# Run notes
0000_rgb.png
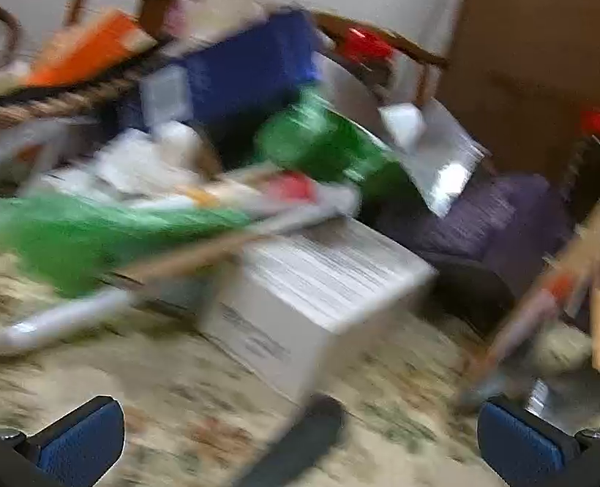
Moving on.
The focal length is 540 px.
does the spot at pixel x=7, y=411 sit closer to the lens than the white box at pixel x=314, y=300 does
yes
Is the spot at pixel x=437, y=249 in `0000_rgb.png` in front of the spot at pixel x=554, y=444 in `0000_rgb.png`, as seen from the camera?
no
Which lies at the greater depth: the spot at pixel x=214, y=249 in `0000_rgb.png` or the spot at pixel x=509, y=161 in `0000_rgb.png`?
the spot at pixel x=509, y=161 in `0000_rgb.png`
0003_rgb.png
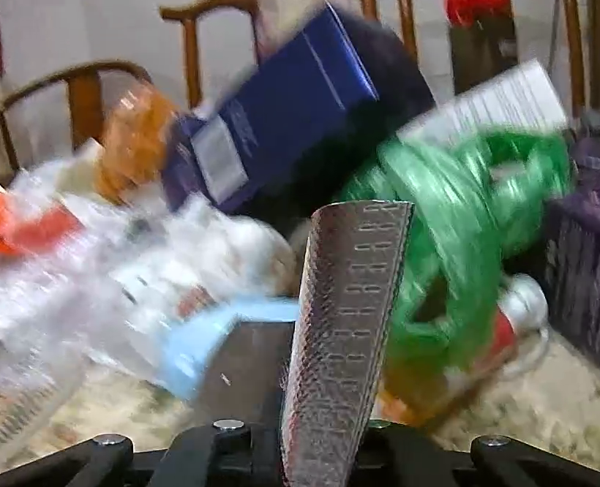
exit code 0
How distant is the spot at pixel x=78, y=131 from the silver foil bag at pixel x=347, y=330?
1583 millimetres
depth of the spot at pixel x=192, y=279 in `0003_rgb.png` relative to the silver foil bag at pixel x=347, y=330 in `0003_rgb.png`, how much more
173 millimetres
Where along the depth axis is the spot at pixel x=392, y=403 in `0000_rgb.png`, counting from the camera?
247 millimetres
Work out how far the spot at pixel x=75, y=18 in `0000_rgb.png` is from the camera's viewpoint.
1026 millimetres
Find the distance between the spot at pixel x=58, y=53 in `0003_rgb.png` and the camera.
1536 millimetres
